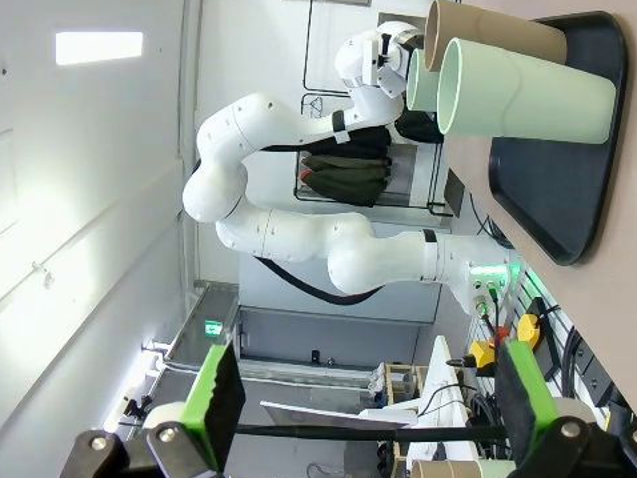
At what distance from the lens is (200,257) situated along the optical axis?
535.8 centimetres

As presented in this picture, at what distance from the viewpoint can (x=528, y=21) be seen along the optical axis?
47.9cm

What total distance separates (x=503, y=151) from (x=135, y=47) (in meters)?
3.298

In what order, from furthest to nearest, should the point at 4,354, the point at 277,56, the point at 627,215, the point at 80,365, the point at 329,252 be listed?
the point at 277,56, the point at 80,365, the point at 4,354, the point at 329,252, the point at 627,215

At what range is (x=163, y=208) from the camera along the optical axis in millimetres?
4222

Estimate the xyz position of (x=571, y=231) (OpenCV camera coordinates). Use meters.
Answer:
(0.263, -0.007, 0.457)

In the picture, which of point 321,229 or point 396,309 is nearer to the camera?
point 321,229

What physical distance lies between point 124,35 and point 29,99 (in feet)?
3.840

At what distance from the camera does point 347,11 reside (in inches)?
161.23

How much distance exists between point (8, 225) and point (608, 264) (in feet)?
8.007

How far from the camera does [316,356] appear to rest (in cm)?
500.2

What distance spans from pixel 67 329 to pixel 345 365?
306.0cm

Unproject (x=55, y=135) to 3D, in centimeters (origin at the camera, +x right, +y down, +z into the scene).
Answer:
(-149.4, -56.7, 240.9)

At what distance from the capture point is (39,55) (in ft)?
6.973

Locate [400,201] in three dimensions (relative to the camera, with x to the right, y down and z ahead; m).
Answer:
(0.764, -0.348, 4.463)

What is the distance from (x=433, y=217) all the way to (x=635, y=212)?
4114 mm

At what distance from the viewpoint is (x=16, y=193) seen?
6.886ft

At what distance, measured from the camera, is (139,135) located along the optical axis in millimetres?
3544

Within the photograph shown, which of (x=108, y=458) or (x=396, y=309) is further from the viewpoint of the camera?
(x=396, y=309)

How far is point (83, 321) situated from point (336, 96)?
9.531 ft

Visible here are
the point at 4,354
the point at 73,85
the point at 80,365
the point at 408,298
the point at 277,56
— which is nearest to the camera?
the point at 4,354

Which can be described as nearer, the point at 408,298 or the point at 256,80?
the point at 256,80

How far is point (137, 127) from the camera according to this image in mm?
3504
